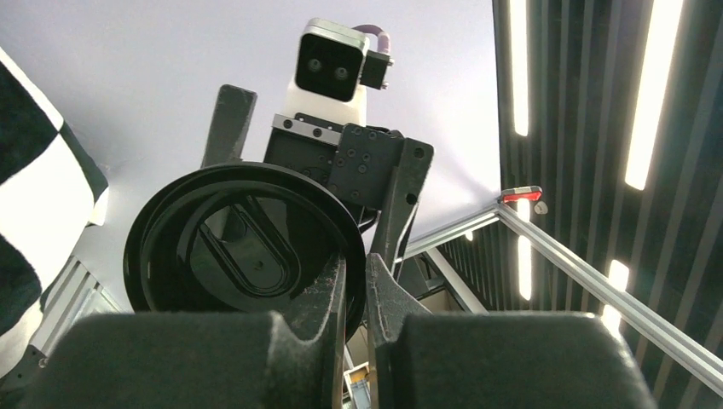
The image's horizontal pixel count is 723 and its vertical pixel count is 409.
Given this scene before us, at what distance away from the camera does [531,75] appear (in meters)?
2.631

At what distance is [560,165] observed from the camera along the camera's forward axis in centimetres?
269.6

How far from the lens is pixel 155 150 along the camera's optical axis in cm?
68.1

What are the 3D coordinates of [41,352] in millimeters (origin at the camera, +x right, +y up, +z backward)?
(-483, -216, -544)

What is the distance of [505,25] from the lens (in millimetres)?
2687

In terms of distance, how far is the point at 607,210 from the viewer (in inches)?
95.88

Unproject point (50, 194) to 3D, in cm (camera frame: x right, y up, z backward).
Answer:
(-39.8, 1.8, -46.1)

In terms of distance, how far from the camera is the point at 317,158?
0.830 ft

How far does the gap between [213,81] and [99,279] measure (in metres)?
0.484

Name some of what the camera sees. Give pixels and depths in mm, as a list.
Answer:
- round black plastic lid [242, 247]: 143 mm

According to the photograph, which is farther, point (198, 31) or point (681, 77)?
point (681, 77)

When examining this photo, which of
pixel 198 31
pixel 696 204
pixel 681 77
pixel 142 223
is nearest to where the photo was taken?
pixel 142 223

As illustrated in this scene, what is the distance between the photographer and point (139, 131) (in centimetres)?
65.6

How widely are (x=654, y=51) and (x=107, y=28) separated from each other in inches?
86.16

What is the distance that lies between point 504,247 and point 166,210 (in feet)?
12.915

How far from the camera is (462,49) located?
76.8cm

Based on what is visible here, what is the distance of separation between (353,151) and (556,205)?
10.097ft

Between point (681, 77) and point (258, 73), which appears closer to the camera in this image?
point (258, 73)
